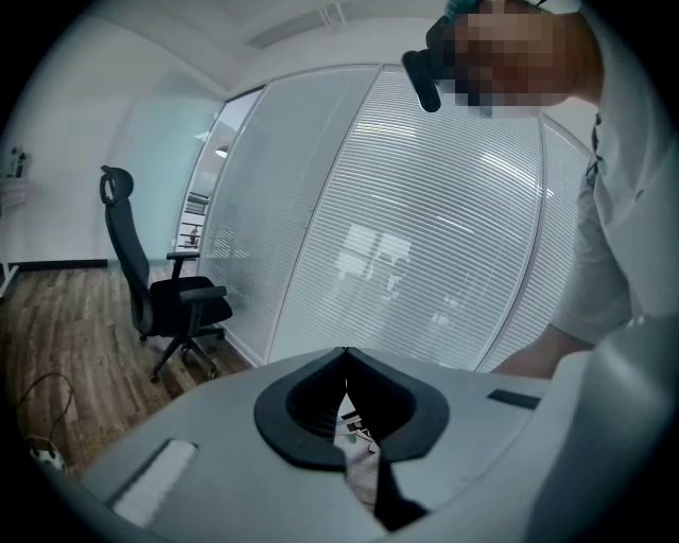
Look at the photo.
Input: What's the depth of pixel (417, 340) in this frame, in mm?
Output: 686mm
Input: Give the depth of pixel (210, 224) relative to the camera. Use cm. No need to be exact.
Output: 120cm
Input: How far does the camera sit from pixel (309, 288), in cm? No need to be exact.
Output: 86cm
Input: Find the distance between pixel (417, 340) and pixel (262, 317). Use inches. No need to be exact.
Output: 38in
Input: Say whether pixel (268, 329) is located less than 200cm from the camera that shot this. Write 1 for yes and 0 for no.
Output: 1
